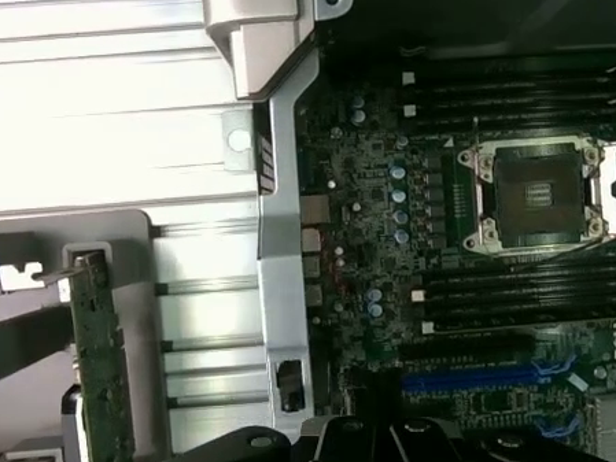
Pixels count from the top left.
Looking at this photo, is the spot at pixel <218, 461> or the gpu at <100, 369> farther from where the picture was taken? The gpu at <100, 369>.
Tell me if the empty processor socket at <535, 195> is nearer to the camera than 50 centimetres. Yes.
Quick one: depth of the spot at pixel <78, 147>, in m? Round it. Around 0.38 metres.
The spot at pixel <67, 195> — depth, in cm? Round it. Around 38 centimetres.
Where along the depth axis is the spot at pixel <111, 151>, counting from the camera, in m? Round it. Around 0.38 metres.
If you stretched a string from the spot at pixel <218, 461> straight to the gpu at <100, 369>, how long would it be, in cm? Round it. Around 25 centimetres.
